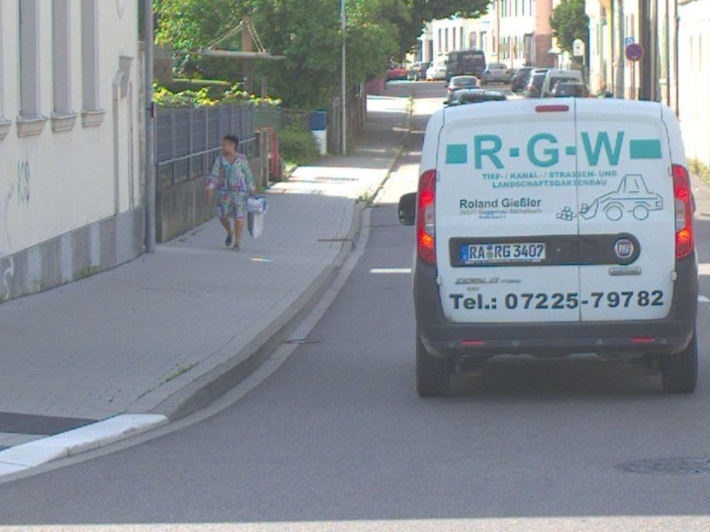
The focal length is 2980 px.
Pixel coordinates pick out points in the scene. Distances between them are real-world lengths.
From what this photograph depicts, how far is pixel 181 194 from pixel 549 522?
100 ft

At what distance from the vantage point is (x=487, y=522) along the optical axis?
39.5 ft

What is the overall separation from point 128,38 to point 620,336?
62.1 ft

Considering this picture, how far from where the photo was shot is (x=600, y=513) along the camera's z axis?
12.2 m

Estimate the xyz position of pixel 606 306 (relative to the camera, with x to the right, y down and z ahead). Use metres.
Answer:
(1.49, 0.24, 17.78)

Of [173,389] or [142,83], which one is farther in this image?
[142,83]

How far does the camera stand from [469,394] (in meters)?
18.4

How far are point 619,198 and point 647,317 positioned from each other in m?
0.72

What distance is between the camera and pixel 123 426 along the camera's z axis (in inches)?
646

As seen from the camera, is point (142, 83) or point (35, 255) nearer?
point (35, 255)

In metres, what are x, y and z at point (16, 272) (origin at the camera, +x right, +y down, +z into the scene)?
(-3.14, 0.06, 27.55)

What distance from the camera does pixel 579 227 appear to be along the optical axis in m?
17.8

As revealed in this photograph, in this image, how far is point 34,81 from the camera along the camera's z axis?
28779 mm

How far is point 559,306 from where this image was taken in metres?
17.8

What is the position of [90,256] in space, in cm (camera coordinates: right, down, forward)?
(-289, -10, 3256)

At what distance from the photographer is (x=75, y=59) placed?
31604mm

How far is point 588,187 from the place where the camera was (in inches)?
701

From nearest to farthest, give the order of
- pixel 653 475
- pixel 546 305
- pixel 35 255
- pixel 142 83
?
pixel 653 475 < pixel 546 305 < pixel 35 255 < pixel 142 83

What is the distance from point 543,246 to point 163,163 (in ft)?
70.9

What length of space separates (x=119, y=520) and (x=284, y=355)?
10.1 meters

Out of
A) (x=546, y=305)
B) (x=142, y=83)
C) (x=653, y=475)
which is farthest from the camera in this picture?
(x=142, y=83)

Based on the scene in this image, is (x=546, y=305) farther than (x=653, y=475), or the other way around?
(x=546, y=305)

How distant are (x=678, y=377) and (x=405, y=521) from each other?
6.41 meters
